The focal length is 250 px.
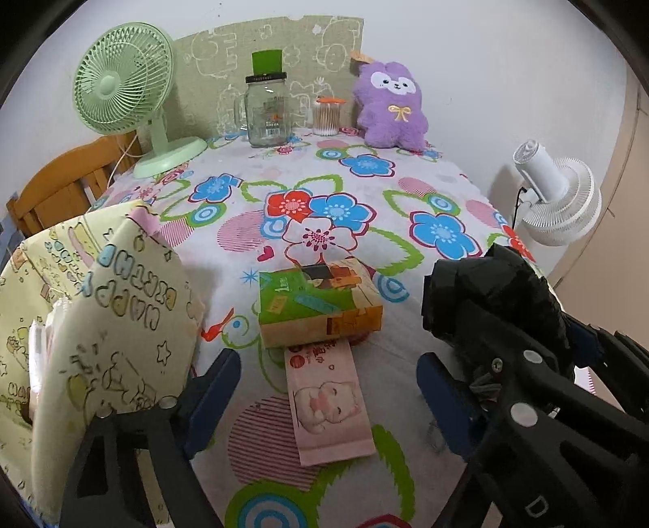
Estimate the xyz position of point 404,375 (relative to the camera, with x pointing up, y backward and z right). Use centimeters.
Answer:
(-5.7, -14.3, 4.8)

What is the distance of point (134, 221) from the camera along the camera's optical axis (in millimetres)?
88

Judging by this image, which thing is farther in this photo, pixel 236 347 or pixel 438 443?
pixel 236 347

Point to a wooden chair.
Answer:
[61,182]

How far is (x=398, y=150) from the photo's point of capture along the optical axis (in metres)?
0.400

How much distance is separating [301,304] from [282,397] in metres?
0.056

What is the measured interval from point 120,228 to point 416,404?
18.2 cm

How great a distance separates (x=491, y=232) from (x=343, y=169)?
214 mm

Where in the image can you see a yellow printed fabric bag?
(101, 325)

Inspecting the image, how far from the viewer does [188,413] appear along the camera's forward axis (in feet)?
0.212

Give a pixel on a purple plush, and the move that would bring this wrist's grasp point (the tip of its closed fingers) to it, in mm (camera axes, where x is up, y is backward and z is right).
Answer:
[391,107], offset (350, -224, 115)

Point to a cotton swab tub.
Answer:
(326,116)

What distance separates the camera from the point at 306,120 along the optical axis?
480 millimetres

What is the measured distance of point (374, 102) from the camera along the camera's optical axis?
36.1 cm

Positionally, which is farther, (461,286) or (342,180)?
(342,180)

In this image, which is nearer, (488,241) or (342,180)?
(488,241)

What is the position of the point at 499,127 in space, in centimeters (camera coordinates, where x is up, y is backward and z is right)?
(42.9, -46.1, 47.3)

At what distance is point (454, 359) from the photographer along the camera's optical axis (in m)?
0.149

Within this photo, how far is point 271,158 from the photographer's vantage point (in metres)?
0.355

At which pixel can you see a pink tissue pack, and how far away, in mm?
(328, 400), 125 mm

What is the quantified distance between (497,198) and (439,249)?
2.164 feet

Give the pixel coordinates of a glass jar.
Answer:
[268, 109]

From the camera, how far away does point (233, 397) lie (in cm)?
13.2
